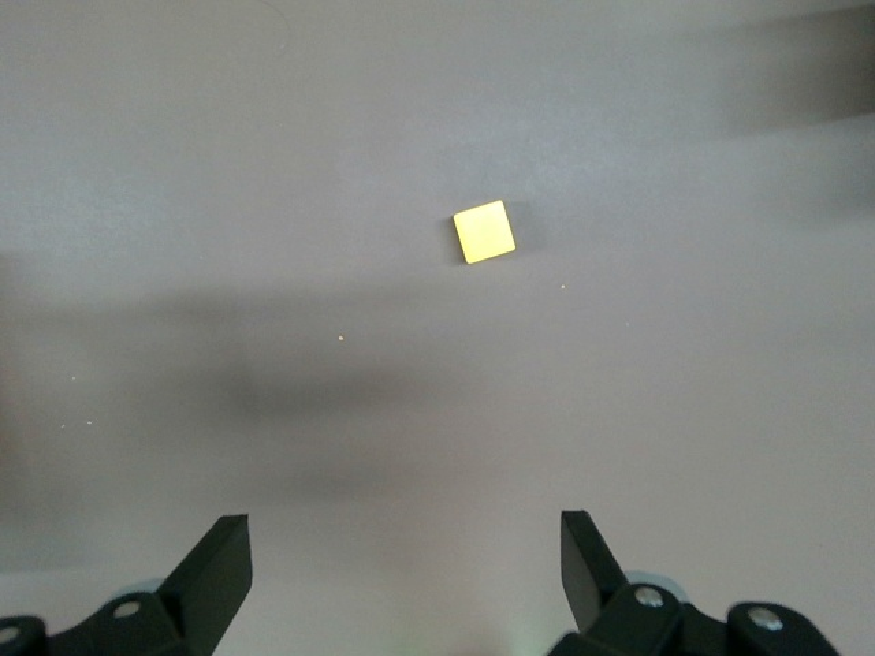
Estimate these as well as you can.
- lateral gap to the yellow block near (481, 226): right 0.053 meters
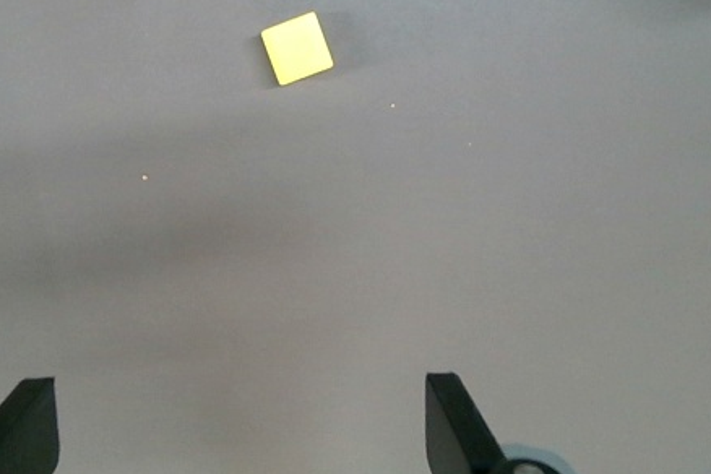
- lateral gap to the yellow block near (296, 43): right 0.025 meters
